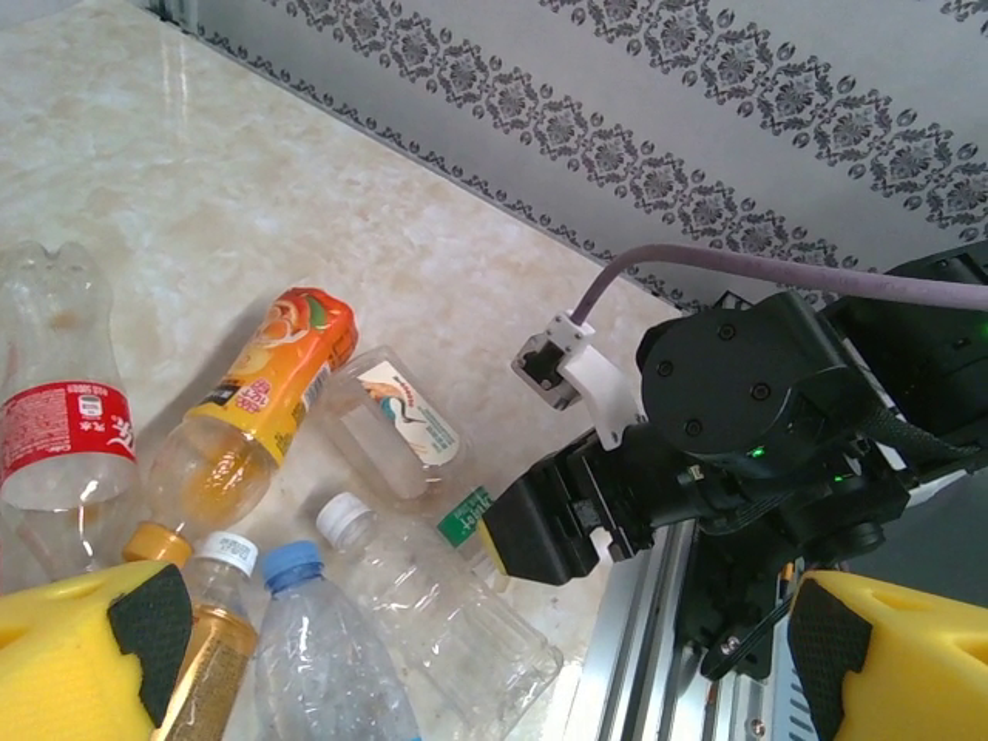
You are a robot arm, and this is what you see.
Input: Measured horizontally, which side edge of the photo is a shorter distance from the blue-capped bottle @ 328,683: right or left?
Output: left
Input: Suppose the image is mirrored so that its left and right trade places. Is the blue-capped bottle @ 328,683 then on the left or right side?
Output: right
